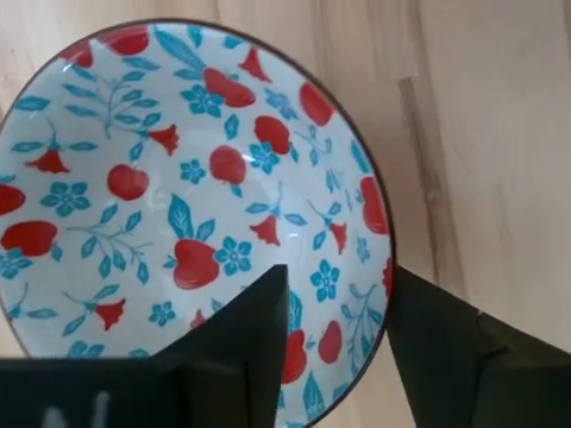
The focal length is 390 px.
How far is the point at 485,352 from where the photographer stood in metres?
0.059

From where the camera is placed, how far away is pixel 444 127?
12.9cm

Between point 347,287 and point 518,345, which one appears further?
point 347,287

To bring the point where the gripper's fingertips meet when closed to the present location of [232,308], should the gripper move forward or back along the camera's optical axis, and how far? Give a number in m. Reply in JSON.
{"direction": "back", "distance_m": 0.032}

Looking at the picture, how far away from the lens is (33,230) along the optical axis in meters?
0.122

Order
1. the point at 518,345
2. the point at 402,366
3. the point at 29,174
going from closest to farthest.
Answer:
the point at 518,345 < the point at 402,366 < the point at 29,174

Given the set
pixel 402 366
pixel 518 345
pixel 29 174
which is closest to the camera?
pixel 518 345

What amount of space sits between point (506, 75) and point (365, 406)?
0.431 feet

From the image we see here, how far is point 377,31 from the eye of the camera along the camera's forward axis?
130 millimetres

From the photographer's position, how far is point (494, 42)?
12.1cm

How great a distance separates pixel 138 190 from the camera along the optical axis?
5.42 inches

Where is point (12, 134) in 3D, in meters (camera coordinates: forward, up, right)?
(0.110, 0.022, -0.076)

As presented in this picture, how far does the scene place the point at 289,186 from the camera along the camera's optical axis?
0.130 m

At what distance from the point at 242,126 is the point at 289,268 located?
5.0cm

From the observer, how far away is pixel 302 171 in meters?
0.124

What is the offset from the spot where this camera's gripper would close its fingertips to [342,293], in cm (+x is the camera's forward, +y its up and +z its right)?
(0.1, -0.3, 0.1)

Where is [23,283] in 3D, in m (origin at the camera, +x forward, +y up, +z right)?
(0.119, -0.021, -0.079)

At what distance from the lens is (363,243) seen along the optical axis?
99 millimetres

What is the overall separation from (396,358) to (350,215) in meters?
0.038

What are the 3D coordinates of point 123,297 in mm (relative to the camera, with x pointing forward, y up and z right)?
(133, -29, -55)

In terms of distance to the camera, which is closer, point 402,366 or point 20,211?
point 402,366

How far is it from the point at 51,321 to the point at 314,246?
8.4 centimetres

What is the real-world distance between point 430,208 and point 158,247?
0.098m

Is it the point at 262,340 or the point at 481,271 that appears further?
the point at 481,271

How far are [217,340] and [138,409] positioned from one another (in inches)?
1.16

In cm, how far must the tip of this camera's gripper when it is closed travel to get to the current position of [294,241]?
2.8

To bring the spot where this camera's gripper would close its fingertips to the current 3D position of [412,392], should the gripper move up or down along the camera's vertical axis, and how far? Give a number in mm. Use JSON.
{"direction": "down", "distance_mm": 20}
